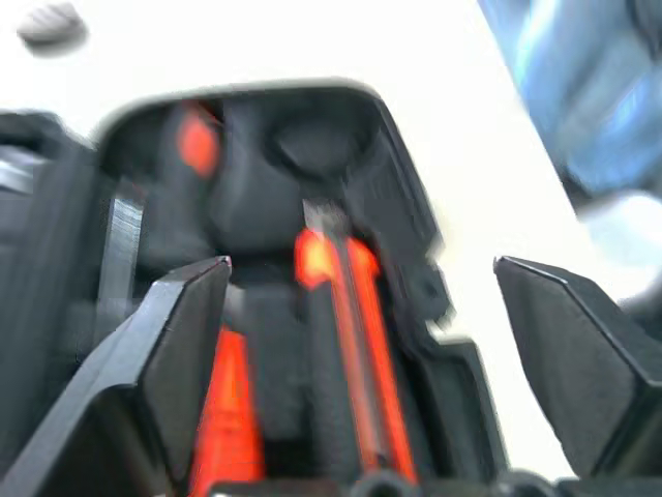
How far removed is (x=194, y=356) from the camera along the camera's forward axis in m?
0.078

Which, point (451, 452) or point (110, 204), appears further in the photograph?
point (110, 204)

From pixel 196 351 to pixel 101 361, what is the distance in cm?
1.9

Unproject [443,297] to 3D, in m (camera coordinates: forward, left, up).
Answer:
(0.145, -0.041, -0.017)

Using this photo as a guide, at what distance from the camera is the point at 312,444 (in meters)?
0.127

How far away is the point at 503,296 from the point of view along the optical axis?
0.103m

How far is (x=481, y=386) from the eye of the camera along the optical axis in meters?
0.126

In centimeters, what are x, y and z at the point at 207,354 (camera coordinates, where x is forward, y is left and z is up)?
(8.6, 2.5, -2.2)

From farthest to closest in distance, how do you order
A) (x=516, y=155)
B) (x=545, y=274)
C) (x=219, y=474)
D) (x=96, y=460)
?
(x=516, y=155)
(x=219, y=474)
(x=545, y=274)
(x=96, y=460)

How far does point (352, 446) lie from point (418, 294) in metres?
0.056

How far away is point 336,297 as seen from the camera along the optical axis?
14.4cm

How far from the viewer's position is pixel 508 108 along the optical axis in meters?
0.244

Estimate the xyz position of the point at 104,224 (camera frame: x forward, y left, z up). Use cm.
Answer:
(17.3, 9.5, 1.1)

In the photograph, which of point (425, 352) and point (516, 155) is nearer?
point (425, 352)

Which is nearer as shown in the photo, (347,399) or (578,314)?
(578,314)

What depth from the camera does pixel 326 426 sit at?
12.3 centimetres

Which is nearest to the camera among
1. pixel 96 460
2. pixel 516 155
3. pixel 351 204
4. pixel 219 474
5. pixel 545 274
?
pixel 96 460

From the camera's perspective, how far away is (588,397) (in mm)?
68

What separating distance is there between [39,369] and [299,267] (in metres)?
0.093

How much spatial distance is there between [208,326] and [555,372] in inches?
2.77

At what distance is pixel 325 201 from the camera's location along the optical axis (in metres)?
0.181

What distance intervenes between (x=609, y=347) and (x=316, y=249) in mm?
107

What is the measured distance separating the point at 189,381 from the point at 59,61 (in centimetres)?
30.8
